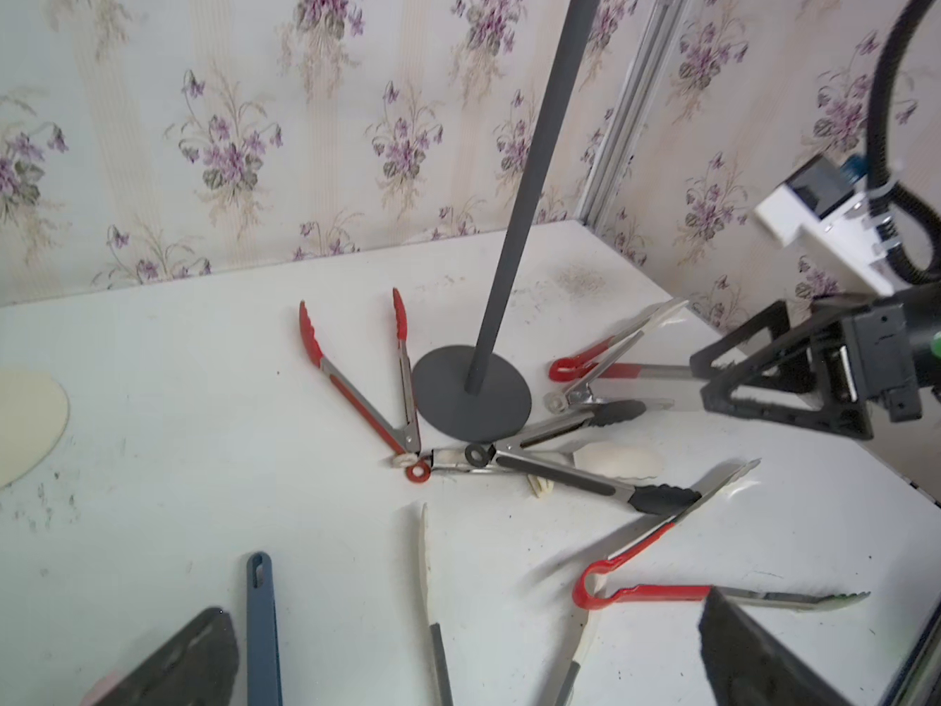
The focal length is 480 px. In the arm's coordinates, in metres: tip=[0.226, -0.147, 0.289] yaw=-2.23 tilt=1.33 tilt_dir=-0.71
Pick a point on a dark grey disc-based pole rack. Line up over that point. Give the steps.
Dark grey disc-based pole rack: at (472, 393)
Where the gripper would land: below the image
Offset right in the image ≈ 0.053 m
Offset up in the image ≈ 0.337 m
Image right, in the arm's axes = (cos(yaw), sin(yaw)) = (cos(-2.23), sin(-2.23)) = (-0.612, -0.790)
Image up, in the arm's axes = (-sin(yaw), cos(yaw)) = (0.790, -0.612)
Move = offset right × image right + offset up × image up = 0.053 × (-0.612, -0.790) + 0.337 × (0.790, -0.612) = (0.234, -0.248) m
Target = tip + move = (0.226, -0.147) + (0.234, -0.248) = (0.460, -0.395) m
Distance to move = √(0.234² + (-0.248)²) = 0.341 m
Already lined up (within 0.02 m)? 0.341 ≥ 0.02, so no
